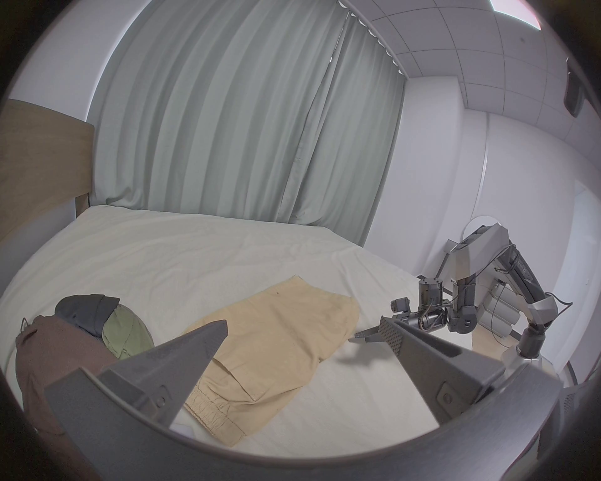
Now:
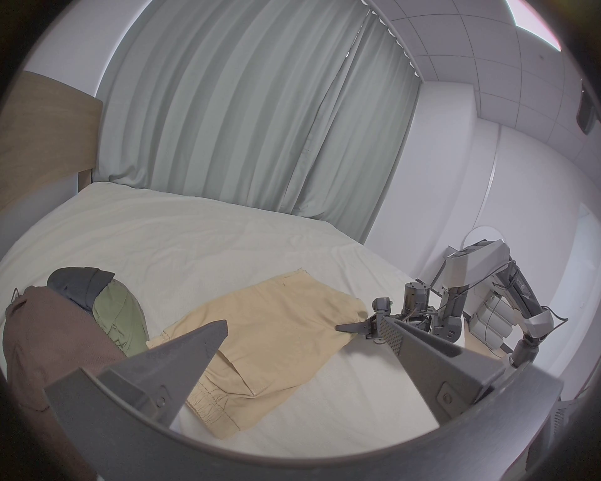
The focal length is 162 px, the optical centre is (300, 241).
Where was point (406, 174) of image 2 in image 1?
[399, 172]
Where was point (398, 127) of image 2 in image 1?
[387, 126]
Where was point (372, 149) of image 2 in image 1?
[363, 151]
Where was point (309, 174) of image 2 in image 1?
[303, 182]
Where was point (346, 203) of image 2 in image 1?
[342, 206]
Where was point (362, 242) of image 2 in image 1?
[362, 245]
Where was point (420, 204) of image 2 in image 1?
[416, 200]
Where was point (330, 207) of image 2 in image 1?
[327, 212]
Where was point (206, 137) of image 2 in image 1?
[199, 154]
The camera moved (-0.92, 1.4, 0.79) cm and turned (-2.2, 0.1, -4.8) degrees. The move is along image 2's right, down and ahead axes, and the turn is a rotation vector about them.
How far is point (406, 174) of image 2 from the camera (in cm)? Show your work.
Match in image 1: (399, 172)
Lens distortion: too large to triangulate
Depth by eye ≈ 178.5 cm
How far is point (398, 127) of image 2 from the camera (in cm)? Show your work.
Match in image 1: (387, 126)
Lens distortion: too large to triangulate
Depth by eye ≈ 154.7 cm
